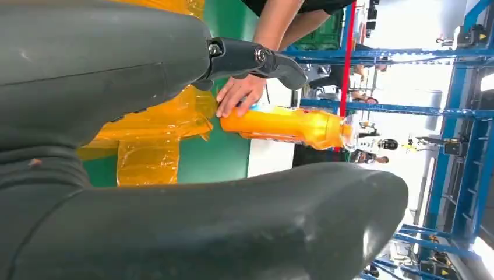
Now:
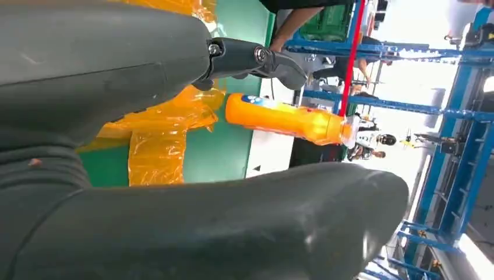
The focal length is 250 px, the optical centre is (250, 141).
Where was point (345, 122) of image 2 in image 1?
[345, 121]
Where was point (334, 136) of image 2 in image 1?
[334, 137]
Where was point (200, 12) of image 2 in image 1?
hidden
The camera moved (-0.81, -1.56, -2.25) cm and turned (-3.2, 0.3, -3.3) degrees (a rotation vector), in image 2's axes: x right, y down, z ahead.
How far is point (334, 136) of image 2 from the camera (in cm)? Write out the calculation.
Same point in image 1: (334, 137)
Lens distortion: small
Corrected for the turn = (334, 137) rotated by (3.2, -0.3, 3.3) degrees = (333, 128)
Shift in y = 128 - 136 = -8 px, too small to triangulate
Depth: about 49.5 cm
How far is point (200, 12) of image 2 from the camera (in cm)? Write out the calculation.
Same point in image 1: hidden, so can't triangulate
Depth: about 45.5 cm
